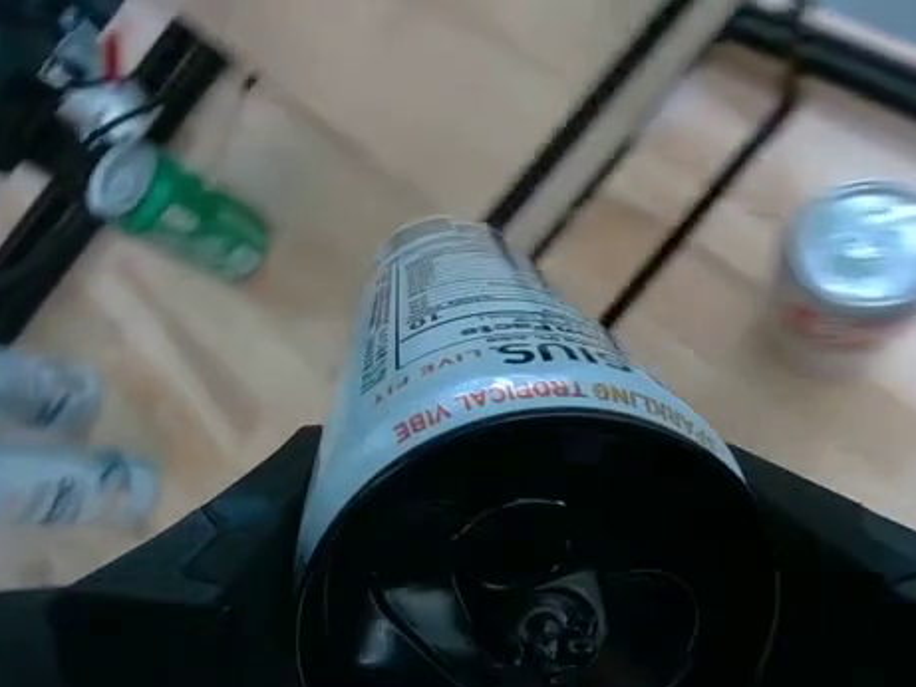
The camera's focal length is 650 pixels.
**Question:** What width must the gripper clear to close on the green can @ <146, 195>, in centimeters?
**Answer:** 5.5 centimeters

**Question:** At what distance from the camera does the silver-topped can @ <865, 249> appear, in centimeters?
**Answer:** 25.1 centimeters

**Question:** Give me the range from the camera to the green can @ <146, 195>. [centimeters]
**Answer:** 41.4 centimeters

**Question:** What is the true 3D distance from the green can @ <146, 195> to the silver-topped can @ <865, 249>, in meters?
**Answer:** 0.403 meters

